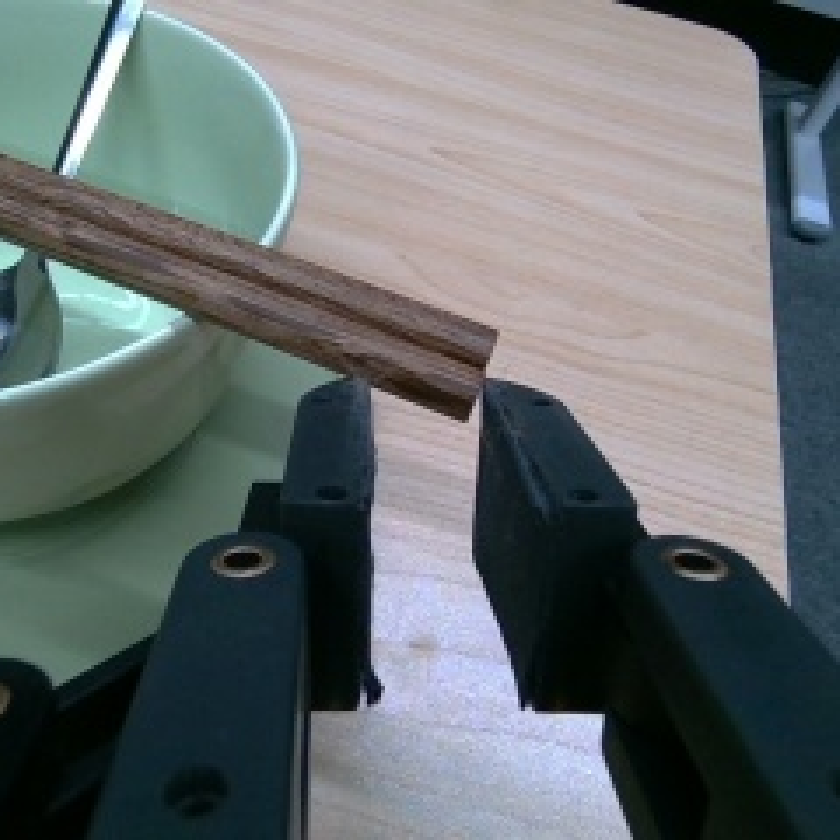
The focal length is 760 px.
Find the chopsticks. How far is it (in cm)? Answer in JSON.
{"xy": [61, 218], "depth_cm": 10.2}
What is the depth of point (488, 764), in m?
0.144
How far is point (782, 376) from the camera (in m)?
1.138
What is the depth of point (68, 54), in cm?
17.2
